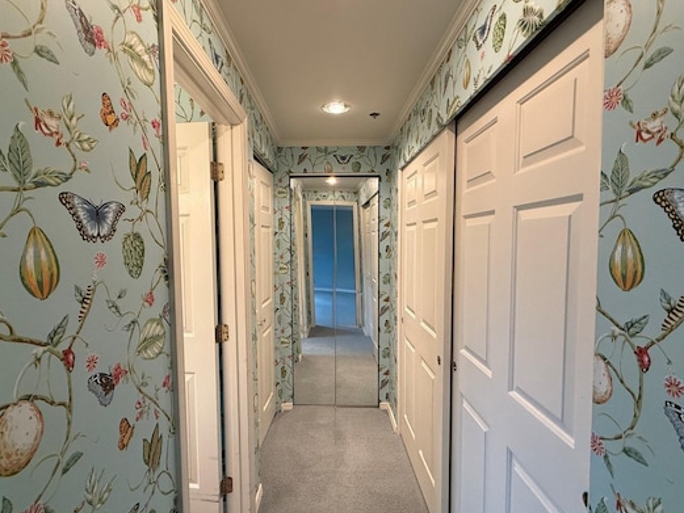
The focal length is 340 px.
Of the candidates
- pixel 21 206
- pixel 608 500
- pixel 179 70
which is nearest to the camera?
pixel 21 206

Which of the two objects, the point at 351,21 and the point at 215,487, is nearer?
the point at 351,21

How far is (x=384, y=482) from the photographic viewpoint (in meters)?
2.07

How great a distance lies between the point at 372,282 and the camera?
3.18 metres

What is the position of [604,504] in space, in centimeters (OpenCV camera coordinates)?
(51, 49, 67)

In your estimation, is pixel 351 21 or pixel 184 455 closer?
pixel 184 455

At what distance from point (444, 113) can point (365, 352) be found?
7.54ft

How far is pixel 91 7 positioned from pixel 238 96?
3.43 feet

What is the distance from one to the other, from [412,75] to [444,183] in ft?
2.02

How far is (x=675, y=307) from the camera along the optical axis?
54 centimetres

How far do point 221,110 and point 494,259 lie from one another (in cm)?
128

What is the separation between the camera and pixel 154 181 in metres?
0.80

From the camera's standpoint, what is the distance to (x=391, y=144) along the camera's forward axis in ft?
9.46

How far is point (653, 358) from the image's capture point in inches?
22.6

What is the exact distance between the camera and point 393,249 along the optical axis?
2.82 meters

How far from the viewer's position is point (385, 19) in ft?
4.23

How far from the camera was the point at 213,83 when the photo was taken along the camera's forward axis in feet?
4.01

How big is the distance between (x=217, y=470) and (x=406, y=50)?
218 cm

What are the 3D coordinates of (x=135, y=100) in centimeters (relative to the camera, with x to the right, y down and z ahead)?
(-46, -35, 74)

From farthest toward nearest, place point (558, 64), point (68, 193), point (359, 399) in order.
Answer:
point (359, 399), point (558, 64), point (68, 193)

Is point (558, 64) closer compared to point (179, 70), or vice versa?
point (558, 64)

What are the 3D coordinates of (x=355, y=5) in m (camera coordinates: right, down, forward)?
(0.04, -0.89, 1.21)

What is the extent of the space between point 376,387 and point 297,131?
2352 millimetres
